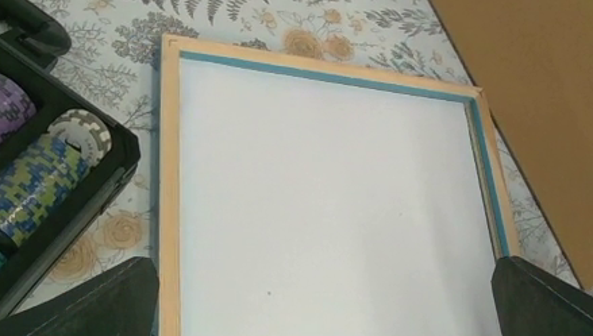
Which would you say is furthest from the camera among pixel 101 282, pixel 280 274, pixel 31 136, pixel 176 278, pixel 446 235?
pixel 446 235

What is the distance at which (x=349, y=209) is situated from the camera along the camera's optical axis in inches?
20.16

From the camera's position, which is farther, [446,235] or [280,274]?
[446,235]

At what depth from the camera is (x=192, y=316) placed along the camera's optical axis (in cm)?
42.6

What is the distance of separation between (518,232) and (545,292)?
0.500 meters

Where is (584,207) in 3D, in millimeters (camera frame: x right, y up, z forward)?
(320, -44, 622)

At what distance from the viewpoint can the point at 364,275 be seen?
0.491 m

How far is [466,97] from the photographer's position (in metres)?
0.611

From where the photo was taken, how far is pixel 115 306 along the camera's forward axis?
12.2 cm

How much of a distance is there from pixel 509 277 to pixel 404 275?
38.1cm

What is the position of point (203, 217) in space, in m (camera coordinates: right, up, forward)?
(-0.072, -0.040, 0.459)

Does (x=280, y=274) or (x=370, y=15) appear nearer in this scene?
(x=280, y=274)

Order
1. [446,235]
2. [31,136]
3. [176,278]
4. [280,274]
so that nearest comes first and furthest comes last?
[31,136] → [176,278] → [280,274] → [446,235]

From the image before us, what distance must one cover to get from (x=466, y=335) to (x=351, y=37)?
0.313 meters

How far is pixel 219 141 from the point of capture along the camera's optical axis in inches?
19.35

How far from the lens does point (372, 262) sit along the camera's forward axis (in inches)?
19.66

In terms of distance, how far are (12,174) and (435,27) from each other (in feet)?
1.532

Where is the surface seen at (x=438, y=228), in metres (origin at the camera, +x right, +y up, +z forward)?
(0.134, -0.058, 0.538)

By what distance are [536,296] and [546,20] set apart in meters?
0.708

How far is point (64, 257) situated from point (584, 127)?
0.583 metres

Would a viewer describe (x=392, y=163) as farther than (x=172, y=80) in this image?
Yes

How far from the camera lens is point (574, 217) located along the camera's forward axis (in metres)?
0.611

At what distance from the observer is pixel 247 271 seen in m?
0.455
